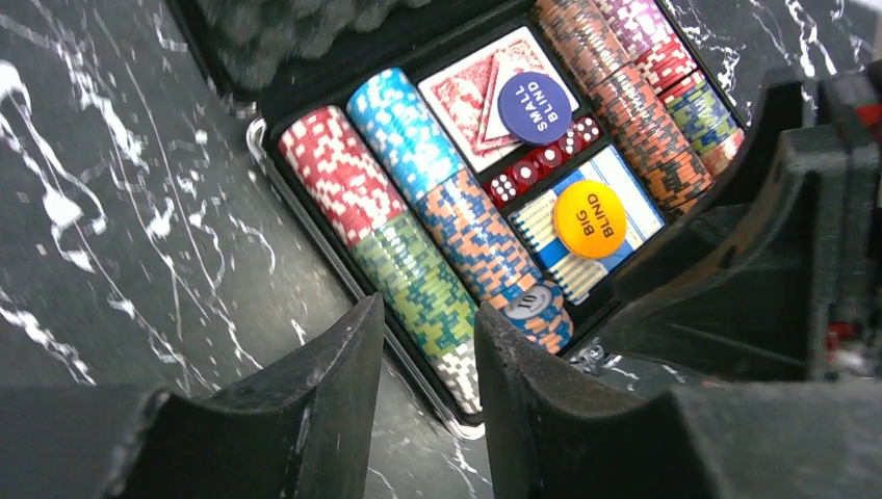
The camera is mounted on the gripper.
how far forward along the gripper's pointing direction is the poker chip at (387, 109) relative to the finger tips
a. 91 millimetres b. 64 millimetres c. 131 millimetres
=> c
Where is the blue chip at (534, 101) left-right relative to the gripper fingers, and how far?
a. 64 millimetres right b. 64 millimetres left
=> a
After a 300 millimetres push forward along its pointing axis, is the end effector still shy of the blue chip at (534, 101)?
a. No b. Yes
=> a
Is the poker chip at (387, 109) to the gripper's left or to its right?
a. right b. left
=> b
